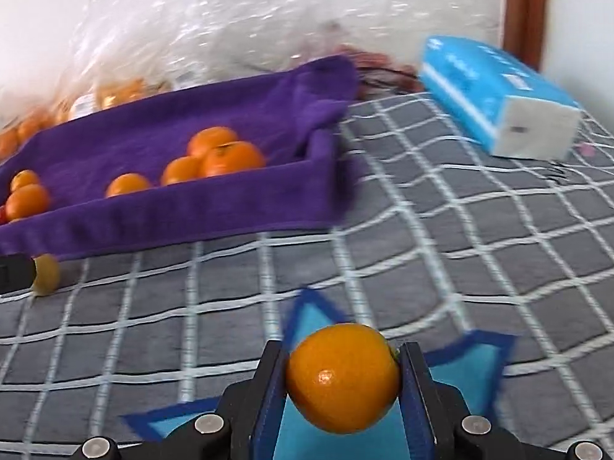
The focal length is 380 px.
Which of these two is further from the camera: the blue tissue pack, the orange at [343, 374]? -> The blue tissue pack.
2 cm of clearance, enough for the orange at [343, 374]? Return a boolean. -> False
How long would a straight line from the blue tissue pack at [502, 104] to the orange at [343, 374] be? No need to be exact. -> 23 cm.
